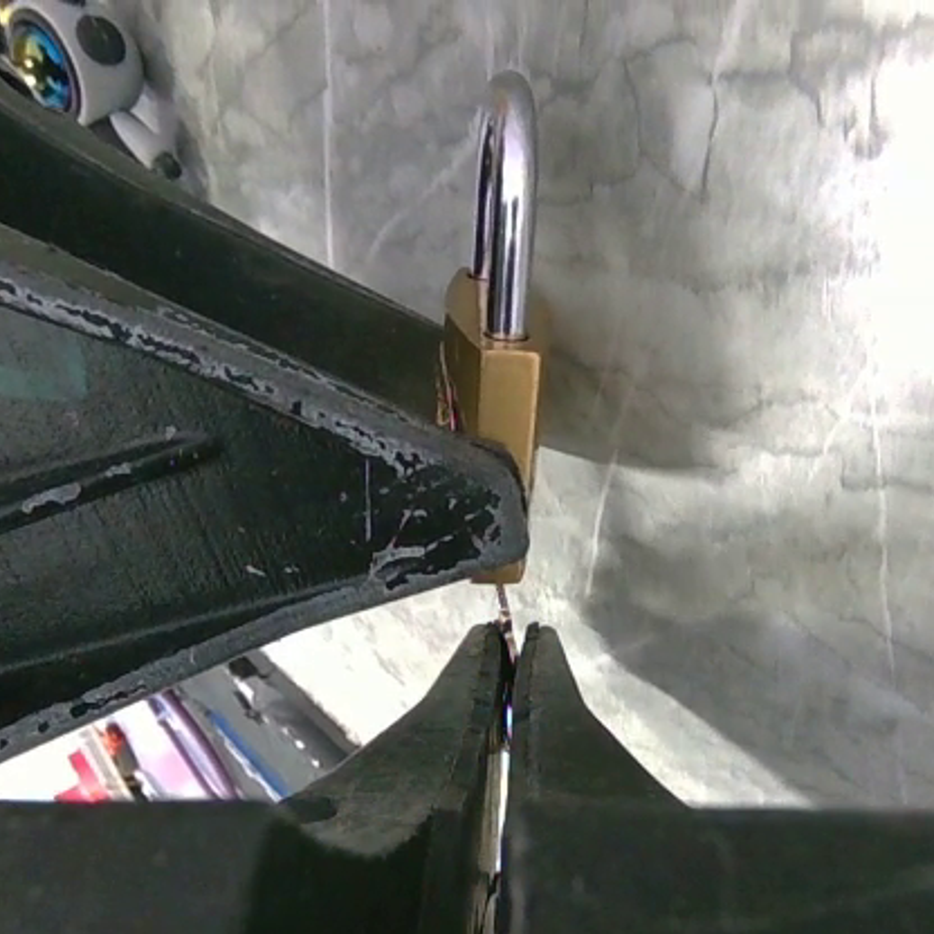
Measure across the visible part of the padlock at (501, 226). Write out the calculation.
Real size ≈ 3.9 cm
Edge pixels: (490, 439), (509, 73)
Size in the image = √((509 − 490)² + (439 − 73)²) = 366 px
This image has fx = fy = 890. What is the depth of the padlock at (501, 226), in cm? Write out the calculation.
Depth = focal length × real size / size in the image = 890 × 3.9 / 366 = 9.5 cm
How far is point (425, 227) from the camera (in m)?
0.141
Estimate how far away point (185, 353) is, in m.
0.086
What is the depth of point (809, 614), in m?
0.114
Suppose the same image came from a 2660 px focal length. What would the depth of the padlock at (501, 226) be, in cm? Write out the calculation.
Depth = focal length × real size / size in the image = 2660 × 3.9 / 366 = 28.3 cm
